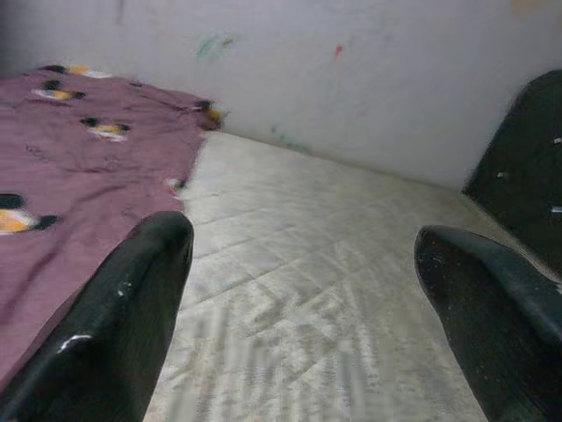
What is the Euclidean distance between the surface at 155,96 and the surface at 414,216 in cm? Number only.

92.1

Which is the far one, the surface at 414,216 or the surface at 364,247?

surface at 414,216

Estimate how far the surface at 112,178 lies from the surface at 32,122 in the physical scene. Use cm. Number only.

29.6

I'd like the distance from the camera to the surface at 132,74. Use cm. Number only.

118.3

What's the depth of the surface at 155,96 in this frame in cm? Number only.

116.5

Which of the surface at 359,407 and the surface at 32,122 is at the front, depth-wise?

surface at 359,407

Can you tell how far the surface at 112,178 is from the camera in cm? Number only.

76.8

